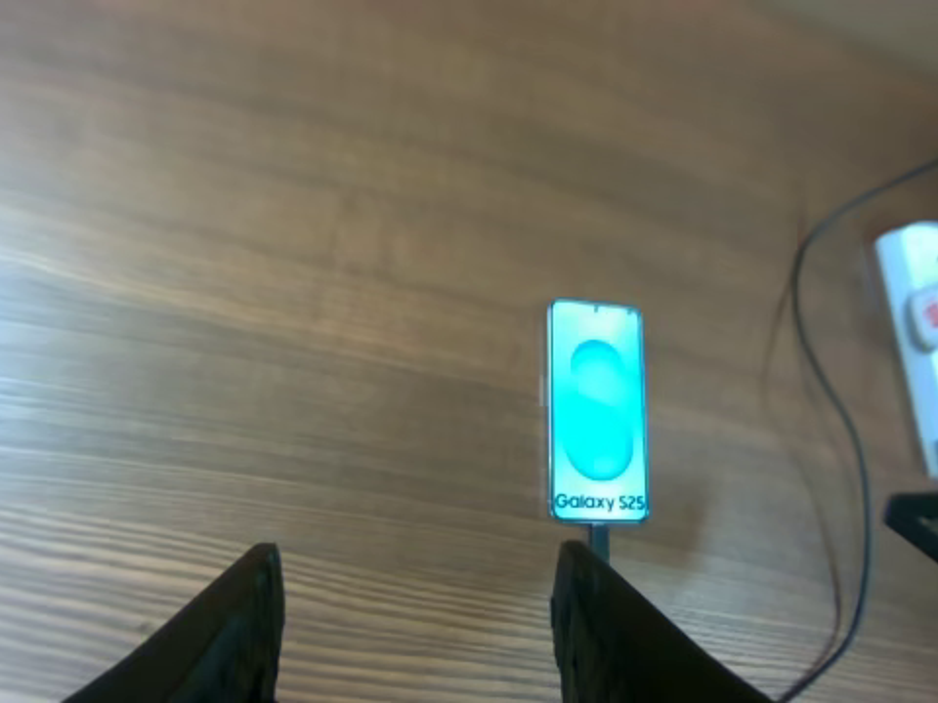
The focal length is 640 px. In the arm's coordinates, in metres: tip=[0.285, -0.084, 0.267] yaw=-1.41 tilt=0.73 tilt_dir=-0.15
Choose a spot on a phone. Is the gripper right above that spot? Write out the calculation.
Phone: at (598, 399)
Going straight down, the gripper lands at: (289, 523)
Error right in the image ≈ 0.196 m
Error up in the image ≈ 0.080 m
Image right, in the arm's axes = (cos(yaw), sin(yaw)) = (cos(-1.41), sin(-1.41)) = (0.160, -0.987)
Image up, in the arm's axes = (-sin(yaw), cos(yaw)) = (0.987, 0.160)
Move = error right × image right + error up × image up = 0.196 × (0.160, -0.987) + 0.080 × (0.987, 0.160) = (0.110, -0.181) m
New position = tip + move = (0.285, -0.084) + (0.110, -0.181) = (0.395, -0.265) m
Length of the move = √(0.110² + (-0.181)²) = 0.212 m
Lined up (within 0.02 m)? 0.212 ≥ 0.02, so no
